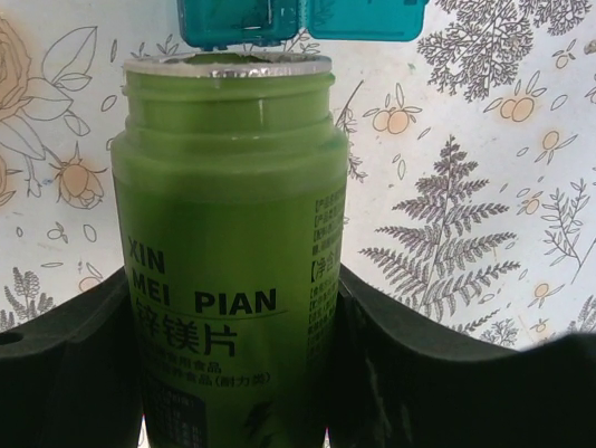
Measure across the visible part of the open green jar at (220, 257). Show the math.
Real size ~ 4.5 cm
Edges: (124, 257), (339, 257)
Size in pixels = 339 - 124 = 215 px
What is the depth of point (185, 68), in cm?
7.0
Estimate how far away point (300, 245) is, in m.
0.081
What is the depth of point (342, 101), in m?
0.177
